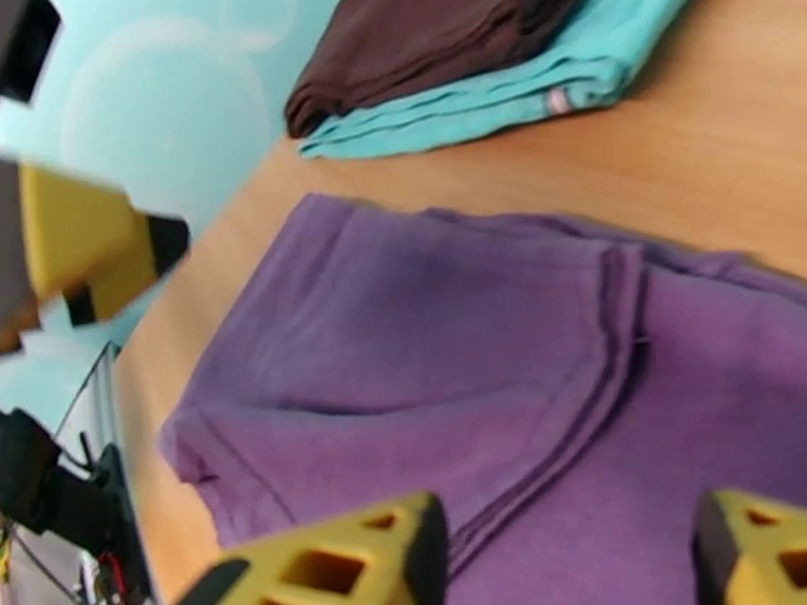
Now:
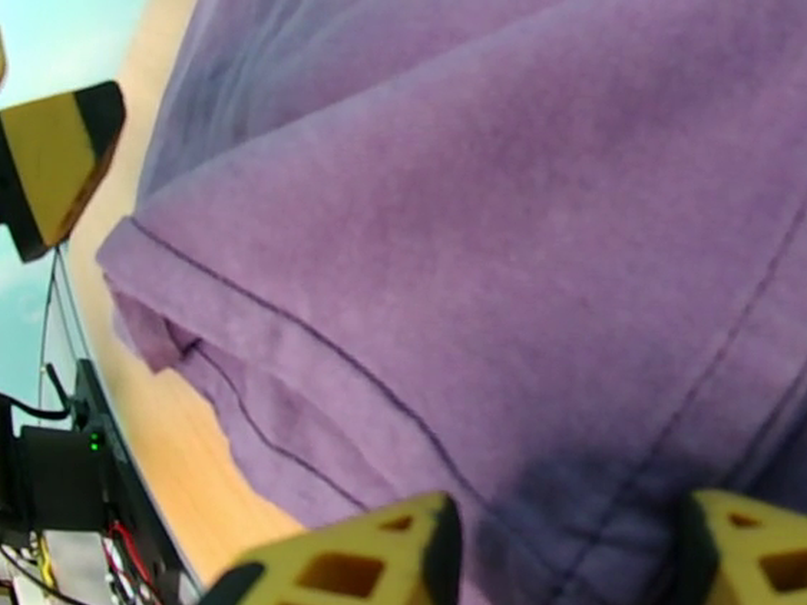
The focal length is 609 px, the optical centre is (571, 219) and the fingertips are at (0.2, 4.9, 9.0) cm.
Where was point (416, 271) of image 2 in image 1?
[319, 491]
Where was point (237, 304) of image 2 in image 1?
[245, 473]
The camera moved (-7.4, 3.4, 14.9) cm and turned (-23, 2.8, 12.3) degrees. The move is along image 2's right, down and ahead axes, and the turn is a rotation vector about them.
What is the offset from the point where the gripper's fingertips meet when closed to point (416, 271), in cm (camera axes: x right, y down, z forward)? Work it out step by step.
Same point in image 1: (319, 491)
Lens distortion: too large to triangulate
Depth by eye ≈ 12.0 cm
Right of the camera ≈ -3.2 cm
Down from the camera ≈ 1.1 cm
Offset = (right, down, depth) - fingertips = (-3.2, 1.1, 12.0) - (0.2, 4.9, 9.0) = (-3.4, -3.8, 3.0) cm
Would closing now pinch that exact spot? no
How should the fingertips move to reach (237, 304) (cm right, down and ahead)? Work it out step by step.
Same point in image 1: (245, 473)
Lens distortion: too large to triangulate
Depth by eye ≈ 13.4 cm
Right of the camera ≈ -8.5 cm
Down from the camera ≈ 2.2 cm
Offset = (right, down, depth) - fingertips = (-8.5, 2.2, 13.4) - (0.2, 4.9, 9.0) = (-8.7, -2.7, 4.4) cm
Would closing now pinch that exact spot? no
